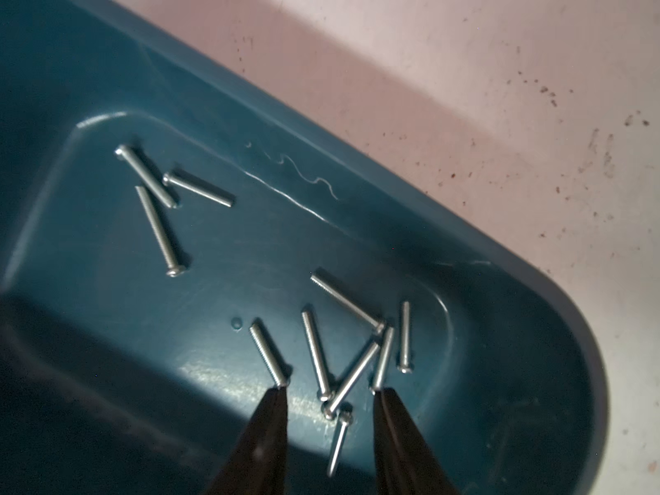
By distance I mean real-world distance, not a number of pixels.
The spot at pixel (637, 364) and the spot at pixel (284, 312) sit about 0.19 m from each other.
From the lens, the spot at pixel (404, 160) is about 0.14 m away.
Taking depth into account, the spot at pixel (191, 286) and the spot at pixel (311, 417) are 0.09 m apart.
